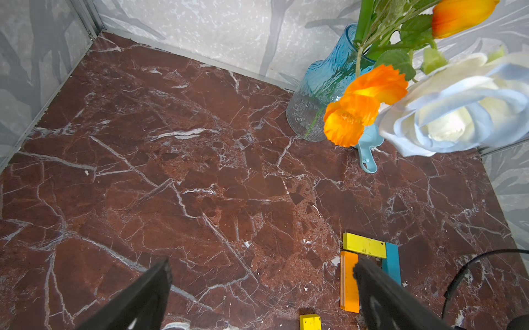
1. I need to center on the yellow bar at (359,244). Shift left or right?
right
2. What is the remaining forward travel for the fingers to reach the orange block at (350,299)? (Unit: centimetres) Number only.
12.2
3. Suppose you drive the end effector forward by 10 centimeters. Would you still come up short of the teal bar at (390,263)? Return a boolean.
True
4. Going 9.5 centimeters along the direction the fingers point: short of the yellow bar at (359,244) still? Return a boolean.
True
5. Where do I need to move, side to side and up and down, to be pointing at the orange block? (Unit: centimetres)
14.9 to the right, 25.0 down
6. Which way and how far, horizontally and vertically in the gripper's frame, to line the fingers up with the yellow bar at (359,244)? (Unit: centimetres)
18.7 to the right, 20.6 down
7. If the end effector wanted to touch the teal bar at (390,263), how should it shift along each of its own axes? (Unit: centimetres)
25.0 to the right, 23.9 down, 18.0 forward
